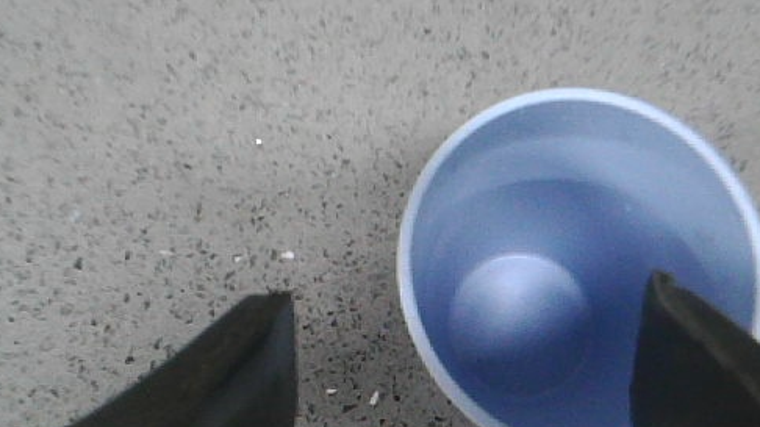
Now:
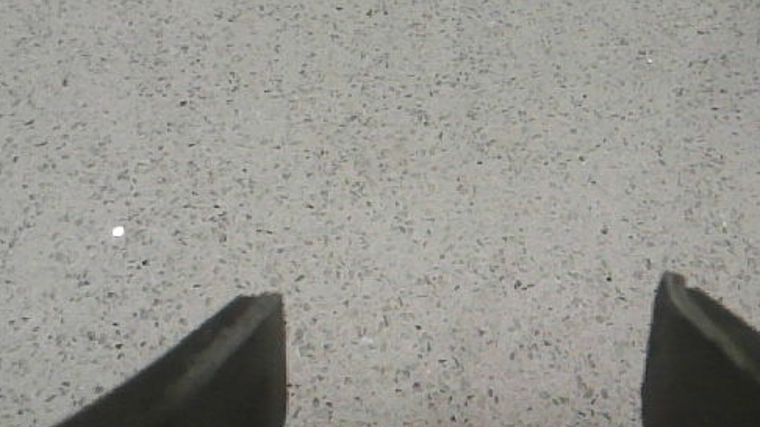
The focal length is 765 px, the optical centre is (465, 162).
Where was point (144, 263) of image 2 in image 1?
out of view
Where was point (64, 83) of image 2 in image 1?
out of view
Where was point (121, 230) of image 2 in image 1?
out of view
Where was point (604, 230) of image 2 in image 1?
out of view
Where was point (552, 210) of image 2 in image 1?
out of view
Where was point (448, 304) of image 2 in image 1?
out of view
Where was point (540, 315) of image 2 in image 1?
out of view
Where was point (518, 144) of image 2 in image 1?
out of view
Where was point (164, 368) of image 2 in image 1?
on the gripper
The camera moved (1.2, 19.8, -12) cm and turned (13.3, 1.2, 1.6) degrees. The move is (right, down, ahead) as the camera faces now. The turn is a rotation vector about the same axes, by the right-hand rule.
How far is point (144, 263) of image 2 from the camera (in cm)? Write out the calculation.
Same point in image 1: out of view, so can't triangulate
Estimated depth: about 26.9 cm
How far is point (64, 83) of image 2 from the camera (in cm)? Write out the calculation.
Same point in image 1: out of view, so can't triangulate
Estimated depth: about 30.8 cm
